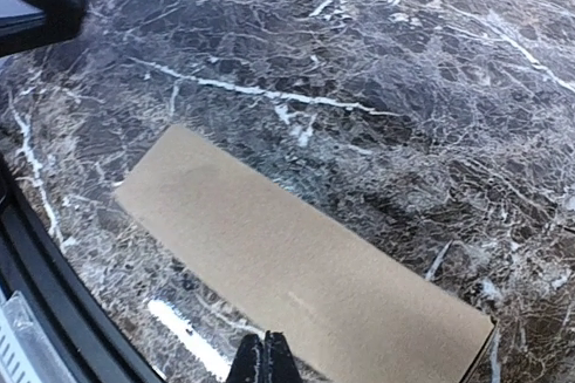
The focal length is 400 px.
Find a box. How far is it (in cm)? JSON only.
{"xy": [382, 332], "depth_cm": 12.9}
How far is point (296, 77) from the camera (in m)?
0.317
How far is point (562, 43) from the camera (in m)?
0.253
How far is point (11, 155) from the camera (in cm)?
39.9
